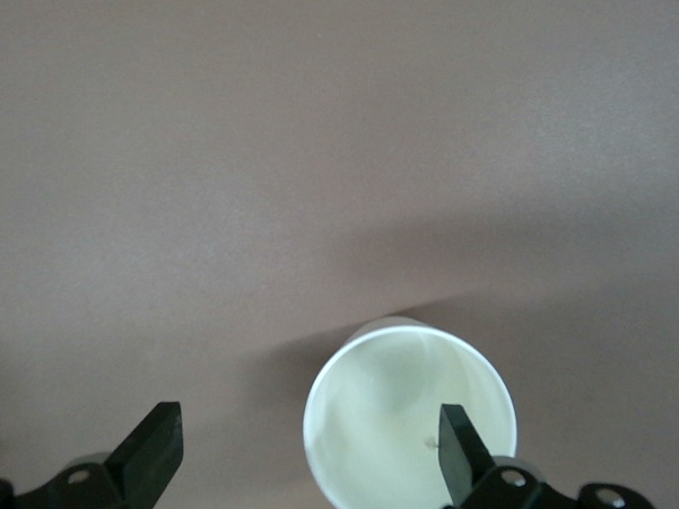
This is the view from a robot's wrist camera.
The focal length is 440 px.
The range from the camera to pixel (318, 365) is 0.233 metres.
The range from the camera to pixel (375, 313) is 0.232 metres.
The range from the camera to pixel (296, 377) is 0.234 metres.
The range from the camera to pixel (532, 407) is 0.230 metres.
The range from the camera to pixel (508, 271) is 0.229 metres.
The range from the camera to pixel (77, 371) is 0.238 metres.
